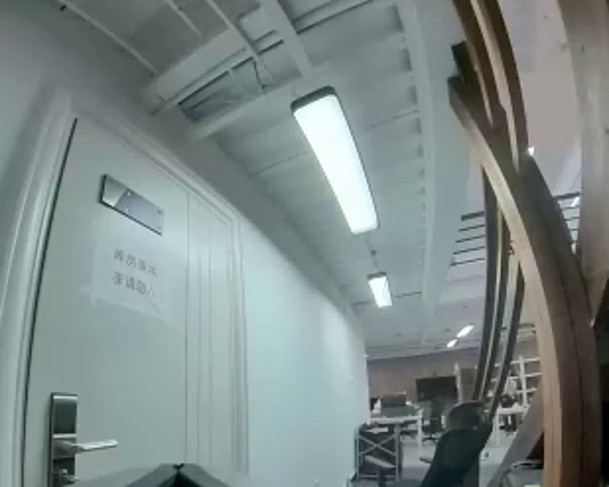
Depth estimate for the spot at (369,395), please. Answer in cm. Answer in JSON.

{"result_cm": 400.5}

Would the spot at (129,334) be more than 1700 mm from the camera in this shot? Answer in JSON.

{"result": false}

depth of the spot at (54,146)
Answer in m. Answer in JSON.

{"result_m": 0.642}

